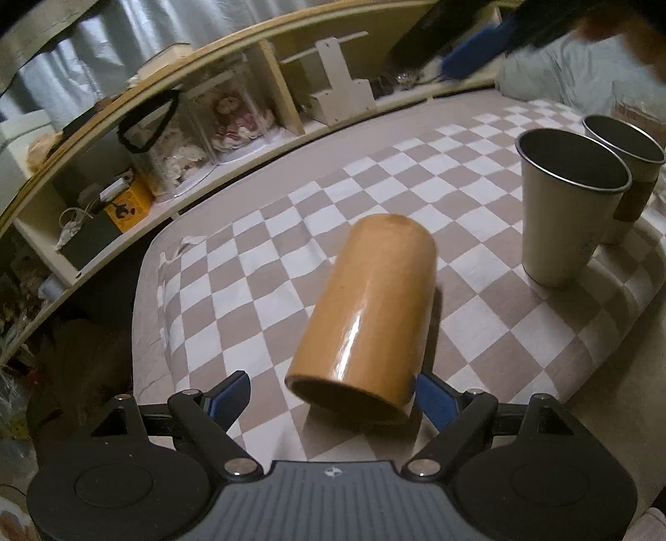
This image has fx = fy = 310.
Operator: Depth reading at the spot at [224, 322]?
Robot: Roughly 27.2 centimeters.
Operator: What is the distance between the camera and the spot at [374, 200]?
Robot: It's roughly 32.5 centimeters from the lens.
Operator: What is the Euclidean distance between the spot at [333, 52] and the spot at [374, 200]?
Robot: roughly 45.9 centimeters
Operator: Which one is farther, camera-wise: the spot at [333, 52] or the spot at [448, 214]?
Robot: The spot at [333, 52] is the more distant one.
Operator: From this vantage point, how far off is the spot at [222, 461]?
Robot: It's roughly 6.3 centimeters from the lens.
